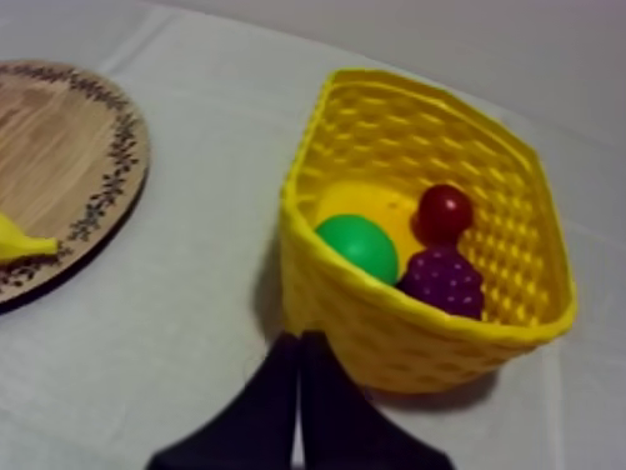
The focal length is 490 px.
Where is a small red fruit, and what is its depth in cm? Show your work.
Pixel: (444, 210)
Opposite edges: (416, 216), (472, 216)
Apparent size = 472 - 416 = 56 px
Physical size ≈ 4.5 cm
Distance = focal length × physical size / apparent size = 490 × 4.5 / 56 = 39.4 cm
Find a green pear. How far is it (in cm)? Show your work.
Pixel: (357, 244)
Opposite edges: (325, 220), (397, 264)
Apparent size = √((397 - 325)² + (264 - 220)²) = 84 px
Physical size ≈ 5.1 cm
Distance = focal length × physical size / apparent size = 490 × 5.1 / 84 = 29.8 cm
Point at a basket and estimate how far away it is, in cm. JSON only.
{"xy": [385, 326], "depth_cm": 22.6}
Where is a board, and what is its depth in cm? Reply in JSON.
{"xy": [73, 136], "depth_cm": 36.1}
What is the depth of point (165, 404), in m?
0.249
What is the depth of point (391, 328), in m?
0.226
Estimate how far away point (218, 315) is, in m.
0.297
